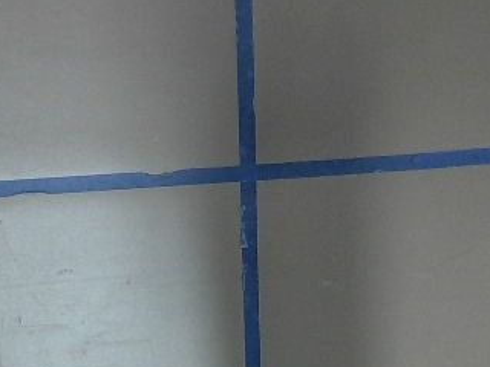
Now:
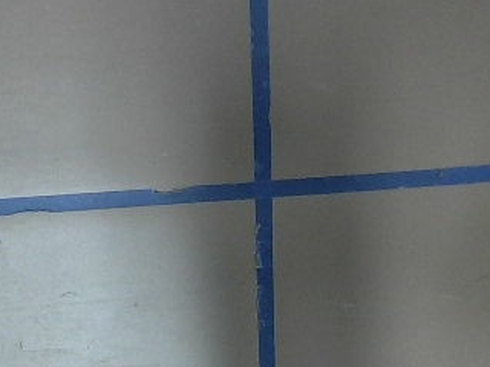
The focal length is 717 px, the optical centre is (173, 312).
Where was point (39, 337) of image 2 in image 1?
[36, 312]
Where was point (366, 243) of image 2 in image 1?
[345, 224]
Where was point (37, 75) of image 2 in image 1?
[36, 64]
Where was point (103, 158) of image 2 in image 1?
[98, 142]
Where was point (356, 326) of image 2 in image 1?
[336, 303]
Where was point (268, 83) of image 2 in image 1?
[253, 72]
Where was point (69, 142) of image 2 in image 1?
[66, 128]
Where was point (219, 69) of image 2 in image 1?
[207, 59]
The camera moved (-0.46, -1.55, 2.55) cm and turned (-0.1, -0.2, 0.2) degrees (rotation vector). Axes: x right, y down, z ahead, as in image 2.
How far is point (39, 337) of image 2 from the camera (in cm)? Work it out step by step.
Match in image 1: (36, 312)
Lens distortion: small
Corrected for the turn = (36, 312) rotated by (0.1, 0.2, -0.2) degrees = (39, 311)
Disparity in y = 311 - 337 = -26 px
Pixels from centre = 311 - 312 = -1 px
Depth = (focal length * move down - pixels from centre * move ahead) / disparity = (717 * (-1.55) - (-1) * 2.55) / (-26) = (-1111.35 - (-2.55)) / (-26) = -1108.8 / (-26) = 42.6 cm
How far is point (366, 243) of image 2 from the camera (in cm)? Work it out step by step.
Match in image 1: (345, 224)
Lens distortion: small
Corrected for the turn = (345, 224) rotated by (0.1, 0.2, -0.2) degrees = (347, 222)
Disparity in y = 222 - 243 = -21 px
Pixels from centre = 222 - 312 = -90 px
Depth = (focal length * move down - pixels from centre * move ahead) / disparity = (717 * (-1.55) - (-90) * 2.55) / (-21) = (-1111.35 - (-229.5)) / (-21) = -881.85 / (-21) = 42.0 cm
